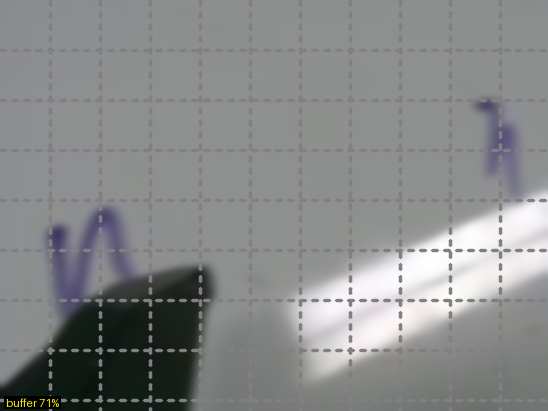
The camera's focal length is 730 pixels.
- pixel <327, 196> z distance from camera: 0.153 meters.
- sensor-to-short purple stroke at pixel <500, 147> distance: 0.164 meters.
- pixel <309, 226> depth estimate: 0.150 meters.
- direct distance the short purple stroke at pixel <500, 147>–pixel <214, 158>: 0.065 meters.
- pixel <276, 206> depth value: 0.151 meters.
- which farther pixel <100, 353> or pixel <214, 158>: Pixel <214, 158>.
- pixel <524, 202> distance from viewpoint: 0.159 meters.
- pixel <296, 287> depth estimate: 0.145 meters.
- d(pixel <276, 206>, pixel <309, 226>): 0.008 meters.
